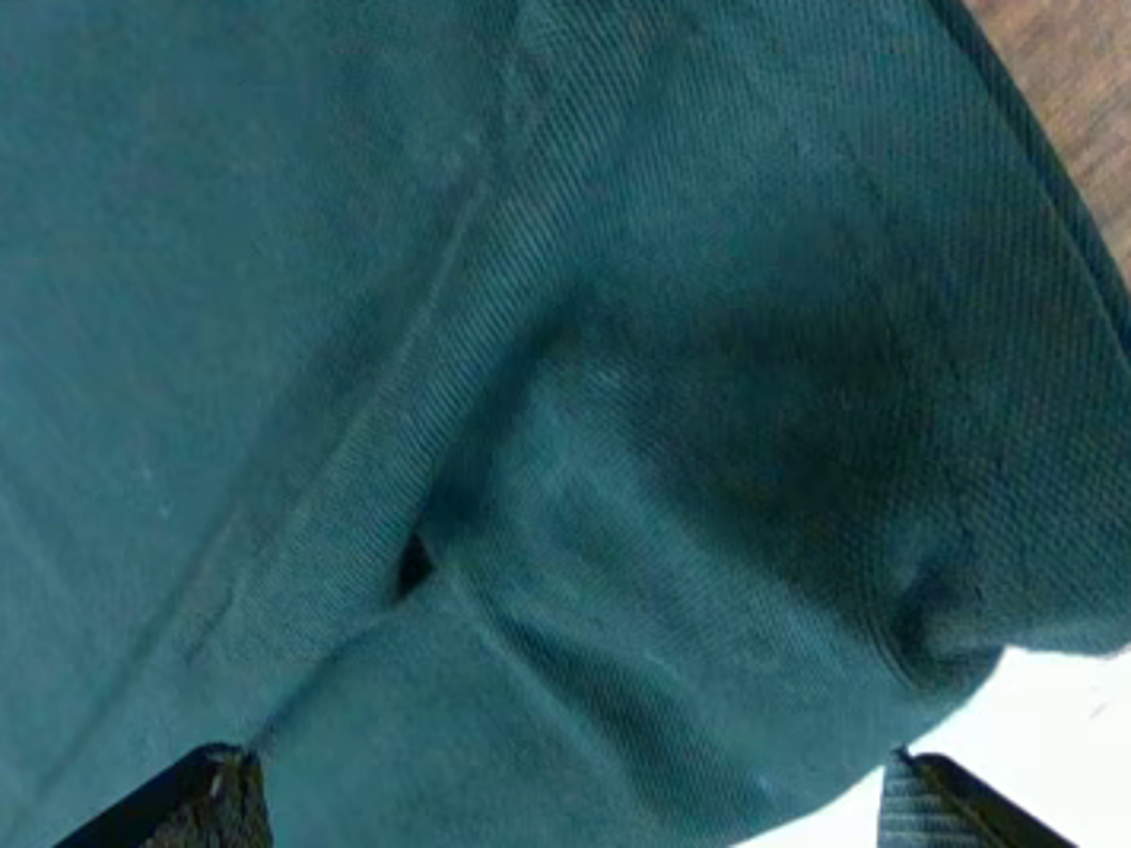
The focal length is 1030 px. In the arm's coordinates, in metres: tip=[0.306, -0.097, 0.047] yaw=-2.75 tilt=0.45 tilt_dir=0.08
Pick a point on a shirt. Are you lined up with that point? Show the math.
Shirt: pixel (833, 424)
Where the gripper would land: (700, 618)
Offset right in the picture ≈ 0.013 m
Offset up in the picture ≈ 0.026 m
Picture right, in the arm's axes = (cos(yaw), sin(yaw)) = (cos(-2.75), sin(-2.75)) = (-0.924, -0.382)
Picture up, in the arm's axes = (-sin(yaw), cos(yaw)) = (0.382, -0.924)
Move = offset right × picture right + offset up × picture up = 0.013 × (-0.924, -0.382) + 0.026 × (0.382, -0.924) = (-0.002, -0.029) m
New position = tip + move = (0.306, -0.097) + (-0.002, -0.029) = (0.304, -0.126) m
Length of the move = √((-0.002)² + (-0.029)²) = 0.029 m
Lined up (within 0.02 m)? 0.029 ≥ 0.02, so no
